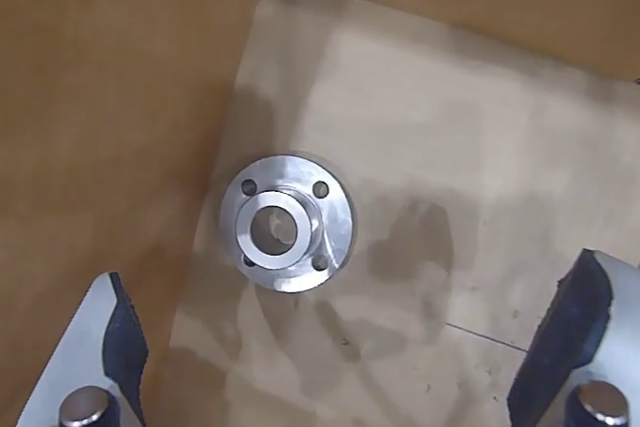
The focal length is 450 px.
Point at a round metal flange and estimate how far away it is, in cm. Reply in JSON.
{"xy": [283, 212], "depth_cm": 19.1}
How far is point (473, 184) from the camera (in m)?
0.176
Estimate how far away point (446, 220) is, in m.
0.180
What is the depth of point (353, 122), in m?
0.178
